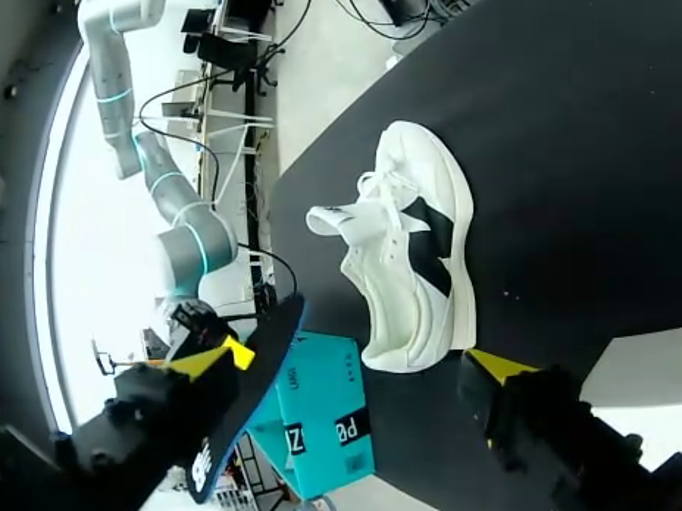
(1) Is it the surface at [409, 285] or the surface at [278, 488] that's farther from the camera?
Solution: the surface at [278, 488]
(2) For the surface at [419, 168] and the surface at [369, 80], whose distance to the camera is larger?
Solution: the surface at [369, 80]
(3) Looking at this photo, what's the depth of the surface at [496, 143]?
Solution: 286 millimetres
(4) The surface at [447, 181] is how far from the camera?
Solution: 308 millimetres
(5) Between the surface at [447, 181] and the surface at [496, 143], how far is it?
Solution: 71 millimetres
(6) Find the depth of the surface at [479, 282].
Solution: 318 millimetres
